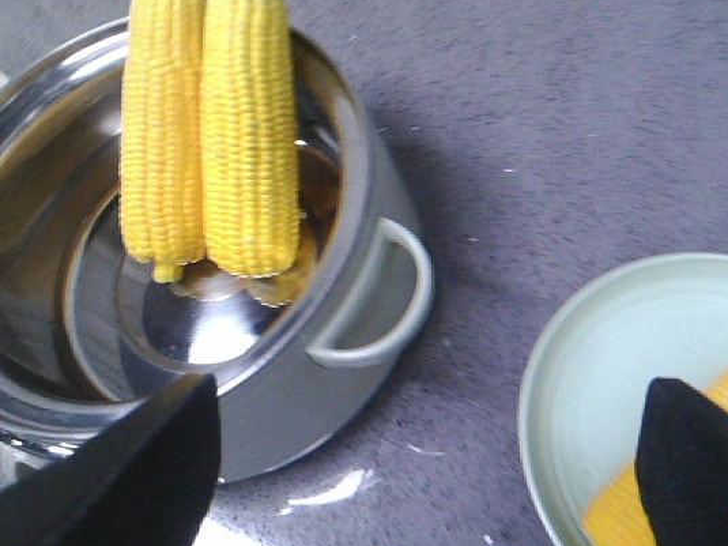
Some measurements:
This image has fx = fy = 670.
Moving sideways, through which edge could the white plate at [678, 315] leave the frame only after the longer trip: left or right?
left
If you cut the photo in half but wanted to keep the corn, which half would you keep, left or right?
left
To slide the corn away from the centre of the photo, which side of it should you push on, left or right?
right
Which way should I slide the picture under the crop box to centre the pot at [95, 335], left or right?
right
